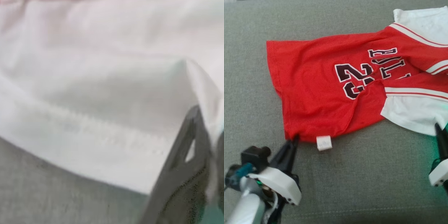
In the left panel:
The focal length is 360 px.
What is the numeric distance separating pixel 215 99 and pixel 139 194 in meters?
0.038

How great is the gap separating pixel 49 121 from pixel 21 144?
1.4 cm

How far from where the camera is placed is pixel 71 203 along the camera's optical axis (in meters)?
0.119

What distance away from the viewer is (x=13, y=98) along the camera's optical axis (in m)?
0.139

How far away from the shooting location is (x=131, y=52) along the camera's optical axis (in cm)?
12.2

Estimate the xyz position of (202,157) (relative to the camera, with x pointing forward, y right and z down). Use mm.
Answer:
(80, 20, 11)

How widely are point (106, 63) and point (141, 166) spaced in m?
0.035

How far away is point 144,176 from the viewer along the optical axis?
0.108 m

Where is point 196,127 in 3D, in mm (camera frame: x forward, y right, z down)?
(88, 21, 4)

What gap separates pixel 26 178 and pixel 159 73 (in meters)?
0.058

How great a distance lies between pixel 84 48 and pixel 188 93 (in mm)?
49

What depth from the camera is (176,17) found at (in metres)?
0.122

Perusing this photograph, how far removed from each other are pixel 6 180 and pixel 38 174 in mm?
12

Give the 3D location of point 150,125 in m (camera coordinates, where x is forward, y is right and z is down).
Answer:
(0.110, 0.011, 0.004)

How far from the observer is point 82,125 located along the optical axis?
0.122m

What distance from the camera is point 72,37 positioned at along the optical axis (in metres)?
0.140

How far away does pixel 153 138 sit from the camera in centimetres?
10.8

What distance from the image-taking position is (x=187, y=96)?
10.1 centimetres
